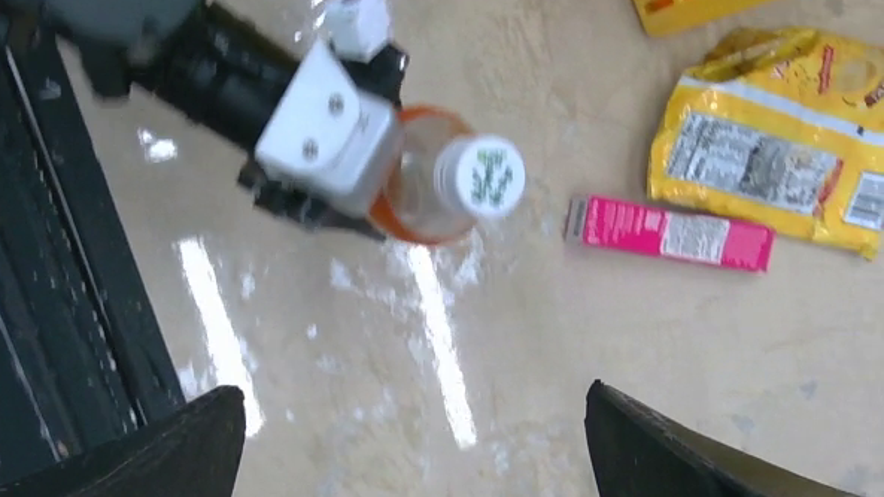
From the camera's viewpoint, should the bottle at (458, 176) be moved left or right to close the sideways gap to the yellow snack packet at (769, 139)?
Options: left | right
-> right
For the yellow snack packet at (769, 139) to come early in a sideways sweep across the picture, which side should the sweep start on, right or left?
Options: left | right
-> right
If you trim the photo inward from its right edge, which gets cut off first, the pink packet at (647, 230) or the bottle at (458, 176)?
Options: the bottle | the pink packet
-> the pink packet
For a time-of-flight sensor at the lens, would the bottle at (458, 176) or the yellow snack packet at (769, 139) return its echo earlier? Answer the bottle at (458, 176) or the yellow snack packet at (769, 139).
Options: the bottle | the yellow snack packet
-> the bottle
